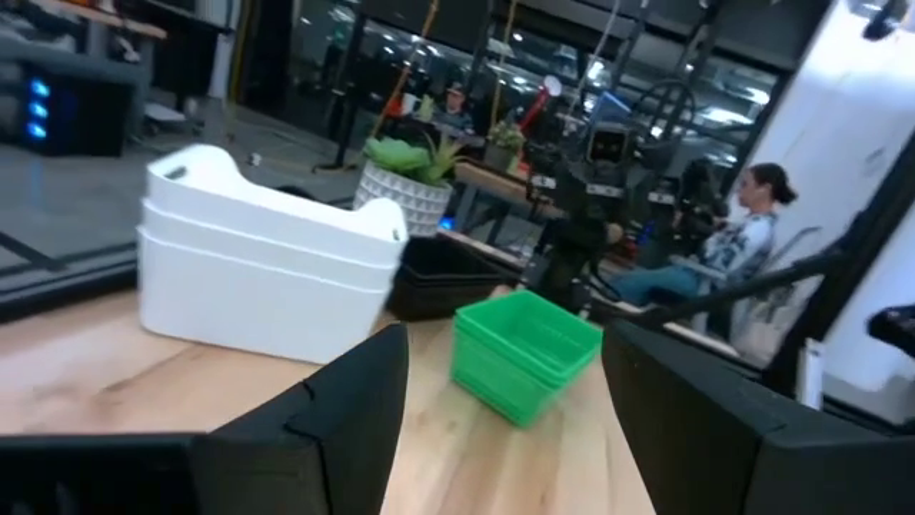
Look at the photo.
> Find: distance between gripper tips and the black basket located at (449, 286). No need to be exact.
The fingertips are 43 centimetres from the black basket.
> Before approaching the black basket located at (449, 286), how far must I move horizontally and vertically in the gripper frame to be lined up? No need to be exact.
Move 3 centimetres left and 15 centimetres down.
